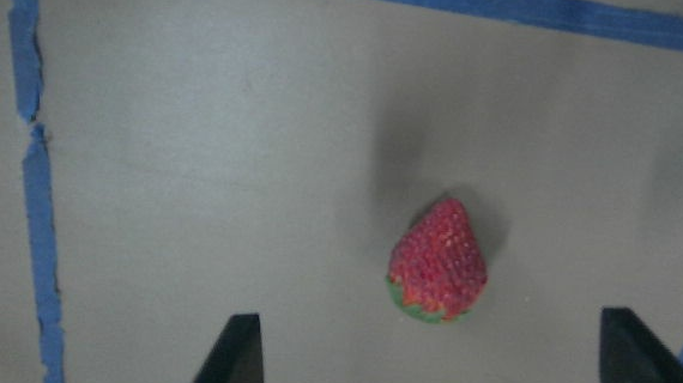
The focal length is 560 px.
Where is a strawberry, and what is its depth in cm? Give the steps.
Pixel: (437, 272)
Opposite edges: (418, 223), (452, 319)
Size in the image = sqrt((452 - 418)^2 + (319 - 223)^2) = 102 px
Physical size ≈ 3.1 cm
Distance = focal length * physical size / size in the image = 560 * 3.1 / 102 = 17.0 cm
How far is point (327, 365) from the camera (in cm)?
21.7
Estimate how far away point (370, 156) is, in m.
0.182
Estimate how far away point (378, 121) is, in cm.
17.8
